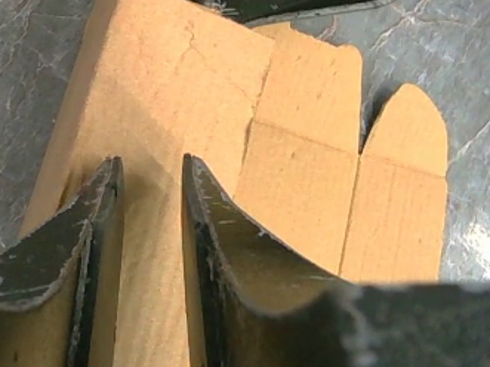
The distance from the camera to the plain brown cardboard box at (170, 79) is 0.162 m.
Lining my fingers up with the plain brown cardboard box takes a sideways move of 0.006 m to the right.
